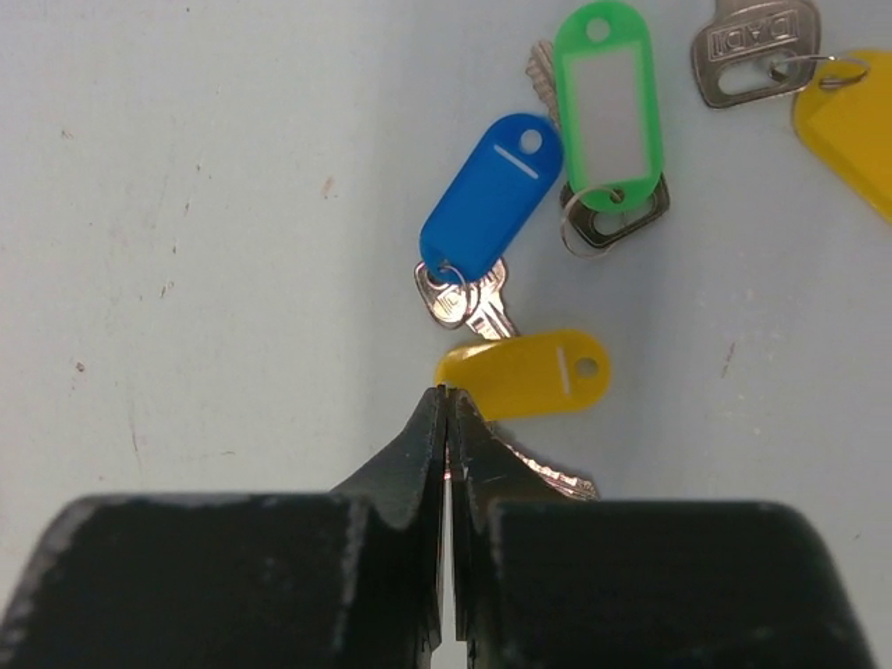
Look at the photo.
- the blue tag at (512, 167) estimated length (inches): 2
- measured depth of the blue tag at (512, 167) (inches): 6
